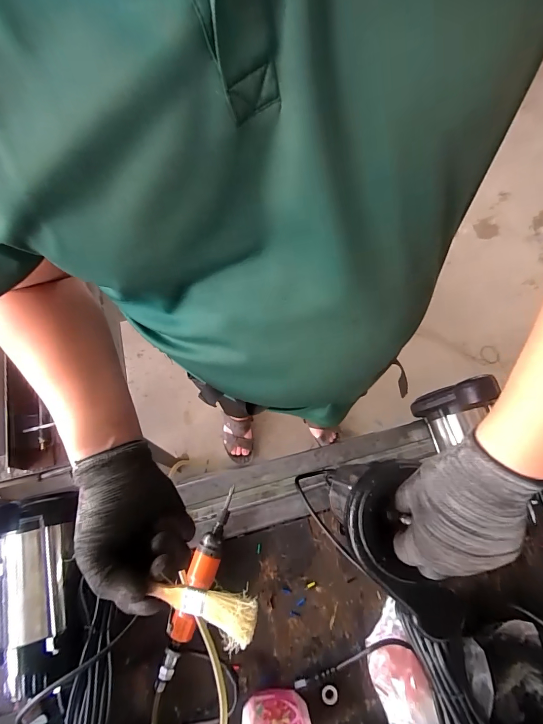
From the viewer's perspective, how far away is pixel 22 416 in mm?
591

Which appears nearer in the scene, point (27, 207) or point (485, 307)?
point (27, 207)

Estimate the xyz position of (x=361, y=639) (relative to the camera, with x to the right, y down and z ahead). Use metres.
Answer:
(0.133, 0.414, 0.515)

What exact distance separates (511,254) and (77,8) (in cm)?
202.0

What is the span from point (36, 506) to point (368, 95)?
0.575m

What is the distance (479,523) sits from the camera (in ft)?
0.935

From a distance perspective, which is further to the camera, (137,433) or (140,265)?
(137,433)

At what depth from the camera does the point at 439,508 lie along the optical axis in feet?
0.964

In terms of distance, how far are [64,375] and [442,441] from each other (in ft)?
1.831

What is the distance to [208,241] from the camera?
0.742ft

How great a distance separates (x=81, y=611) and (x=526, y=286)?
1.913 meters

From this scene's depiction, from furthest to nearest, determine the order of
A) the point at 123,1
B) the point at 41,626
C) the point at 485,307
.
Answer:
the point at 485,307 → the point at 41,626 → the point at 123,1

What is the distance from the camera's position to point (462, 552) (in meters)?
0.285

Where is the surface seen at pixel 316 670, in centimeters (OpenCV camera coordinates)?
(6.5, 45.0, 50.1)

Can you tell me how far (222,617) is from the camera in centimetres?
27.4

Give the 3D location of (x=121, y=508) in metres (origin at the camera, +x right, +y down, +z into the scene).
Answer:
(-0.137, 0.133, 0.314)

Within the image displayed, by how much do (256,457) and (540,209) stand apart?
6.530ft

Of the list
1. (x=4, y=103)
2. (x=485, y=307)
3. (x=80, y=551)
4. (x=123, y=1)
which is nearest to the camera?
(x=123, y=1)

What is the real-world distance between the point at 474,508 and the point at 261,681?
0.443 metres

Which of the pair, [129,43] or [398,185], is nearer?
[129,43]

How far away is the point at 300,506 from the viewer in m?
0.579

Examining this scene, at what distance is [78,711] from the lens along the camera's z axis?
41.9cm

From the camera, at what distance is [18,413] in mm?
584
